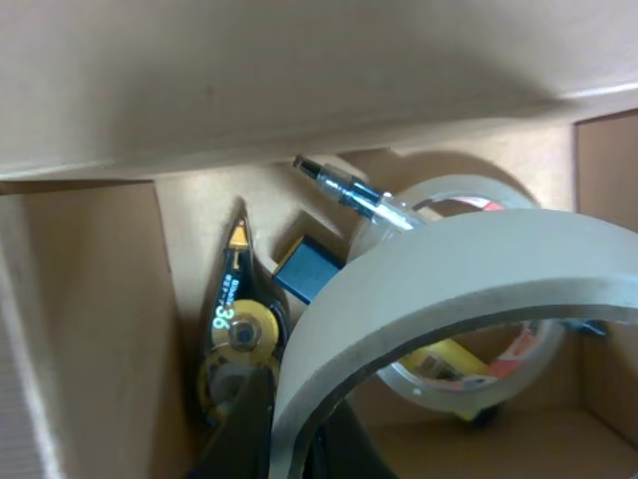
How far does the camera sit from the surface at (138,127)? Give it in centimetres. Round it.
Close to 9 centimetres.
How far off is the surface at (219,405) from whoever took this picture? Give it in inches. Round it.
Around 7 inches.
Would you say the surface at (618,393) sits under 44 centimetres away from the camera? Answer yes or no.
Yes.
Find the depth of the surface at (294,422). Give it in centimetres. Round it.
The depth is 7 centimetres.
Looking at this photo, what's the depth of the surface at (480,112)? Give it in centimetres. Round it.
It's roughly 9 centimetres from the lens.
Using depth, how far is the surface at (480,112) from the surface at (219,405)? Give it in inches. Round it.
Approximately 6 inches.
